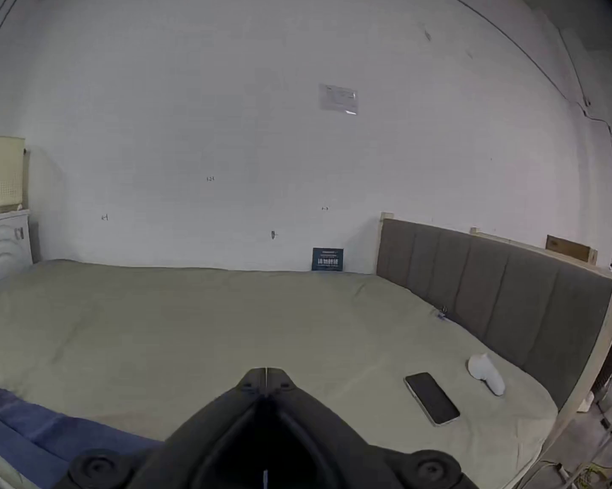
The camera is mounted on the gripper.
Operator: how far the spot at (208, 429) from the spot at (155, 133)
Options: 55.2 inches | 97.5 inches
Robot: 55.2 inches
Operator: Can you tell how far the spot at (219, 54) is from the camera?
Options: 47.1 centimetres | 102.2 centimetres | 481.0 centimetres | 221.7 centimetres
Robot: 102.2 centimetres
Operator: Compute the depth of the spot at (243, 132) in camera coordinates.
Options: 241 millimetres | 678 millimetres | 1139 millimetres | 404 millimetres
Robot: 1139 millimetres
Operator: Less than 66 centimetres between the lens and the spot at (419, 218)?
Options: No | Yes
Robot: No
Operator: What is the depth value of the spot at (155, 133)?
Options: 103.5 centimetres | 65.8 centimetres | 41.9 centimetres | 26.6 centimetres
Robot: 103.5 centimetres
